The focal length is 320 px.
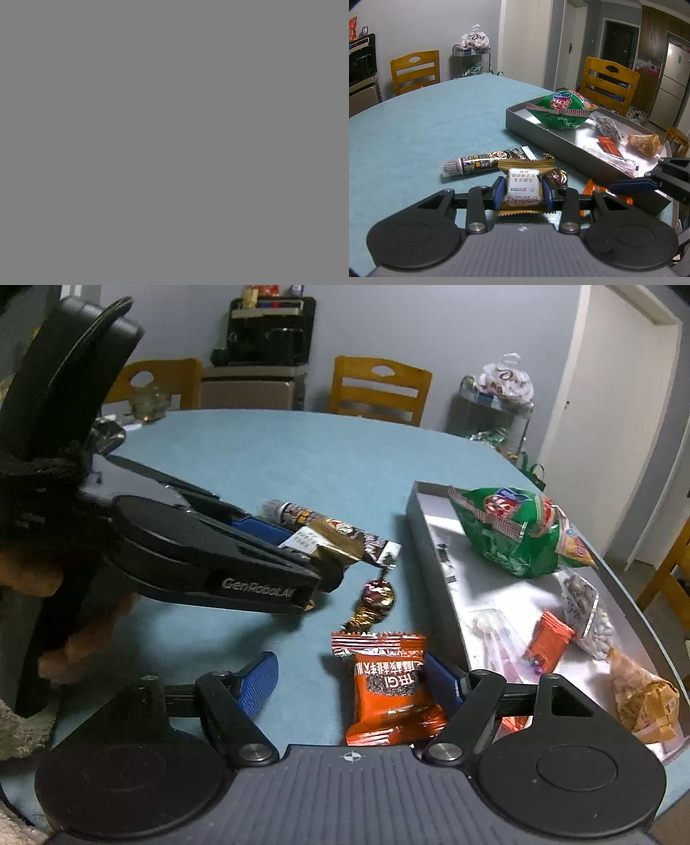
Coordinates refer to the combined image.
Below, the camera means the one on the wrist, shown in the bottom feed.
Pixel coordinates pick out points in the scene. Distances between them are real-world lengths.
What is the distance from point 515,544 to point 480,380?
1325 mm

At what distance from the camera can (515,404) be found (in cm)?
111.8

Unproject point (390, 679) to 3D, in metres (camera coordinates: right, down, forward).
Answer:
(0.017, 0.042, 0.133)

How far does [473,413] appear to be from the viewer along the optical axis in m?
1.288

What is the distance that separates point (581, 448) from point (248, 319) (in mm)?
2002

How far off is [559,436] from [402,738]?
2037 millimetres

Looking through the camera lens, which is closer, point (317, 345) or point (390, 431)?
point (390, 431)

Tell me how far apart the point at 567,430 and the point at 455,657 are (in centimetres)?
201.1

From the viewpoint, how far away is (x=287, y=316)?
40.56 inches

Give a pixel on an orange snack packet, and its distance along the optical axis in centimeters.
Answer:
(390, 694), 12.8 centimeters

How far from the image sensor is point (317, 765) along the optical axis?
2.12 inches

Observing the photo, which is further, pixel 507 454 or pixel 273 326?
pixel 507 454

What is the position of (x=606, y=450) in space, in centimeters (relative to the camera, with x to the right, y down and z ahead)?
(169.8, -87.6, 149.6)

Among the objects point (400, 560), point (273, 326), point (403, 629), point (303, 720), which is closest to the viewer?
point (303, 720)

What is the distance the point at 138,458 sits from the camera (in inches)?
15.50

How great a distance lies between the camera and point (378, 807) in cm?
4.3

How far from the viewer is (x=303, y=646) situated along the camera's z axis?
0.611ft

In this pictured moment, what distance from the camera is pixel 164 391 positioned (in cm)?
54.2
